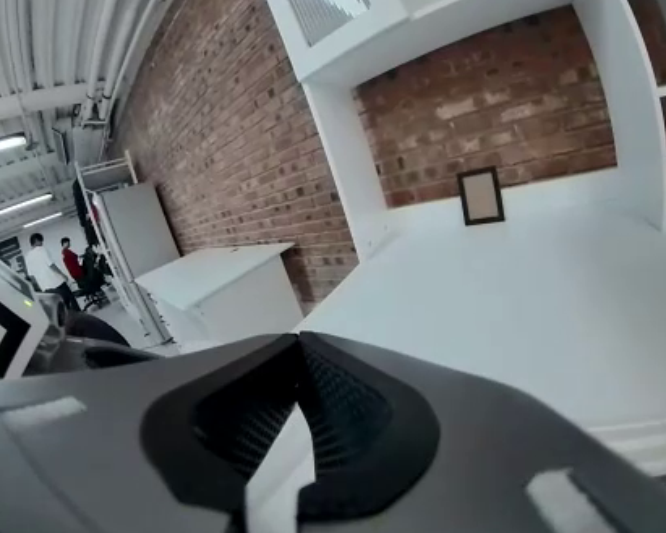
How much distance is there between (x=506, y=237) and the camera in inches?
20.39

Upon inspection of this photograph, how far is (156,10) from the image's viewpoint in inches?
31.33

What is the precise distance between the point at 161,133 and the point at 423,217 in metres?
2.017

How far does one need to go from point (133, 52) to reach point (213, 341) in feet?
7.516

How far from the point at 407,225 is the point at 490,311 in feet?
1.510

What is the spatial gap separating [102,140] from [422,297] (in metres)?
3.956

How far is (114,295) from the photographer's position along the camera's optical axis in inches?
125.36

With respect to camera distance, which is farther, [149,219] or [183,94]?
[149,219]

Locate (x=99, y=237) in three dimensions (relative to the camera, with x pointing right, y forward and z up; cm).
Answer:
(-226.3, 175.6, 16.3)

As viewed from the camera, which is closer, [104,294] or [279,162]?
[279,162]

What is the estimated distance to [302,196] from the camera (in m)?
1.041

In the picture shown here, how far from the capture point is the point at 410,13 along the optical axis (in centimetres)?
29.5

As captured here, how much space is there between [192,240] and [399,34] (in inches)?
82.12

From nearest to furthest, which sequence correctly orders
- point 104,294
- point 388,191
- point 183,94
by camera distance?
point 388,191 → point 183,94 → point 104,294

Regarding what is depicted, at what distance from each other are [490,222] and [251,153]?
104.7 cm

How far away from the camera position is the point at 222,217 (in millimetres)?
1464

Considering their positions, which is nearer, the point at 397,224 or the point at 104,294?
the point at 397,224

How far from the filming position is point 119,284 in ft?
6.836

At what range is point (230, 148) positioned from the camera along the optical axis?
112.6 centimetres

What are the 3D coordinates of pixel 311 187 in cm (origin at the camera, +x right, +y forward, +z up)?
(-8.6, 98.9, 33.4)

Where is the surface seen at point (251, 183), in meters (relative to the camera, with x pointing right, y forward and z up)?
(-0.421, 1.169, 0.423)

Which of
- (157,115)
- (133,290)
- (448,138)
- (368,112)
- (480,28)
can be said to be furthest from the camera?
(133,290)

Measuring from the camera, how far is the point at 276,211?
3.833ft
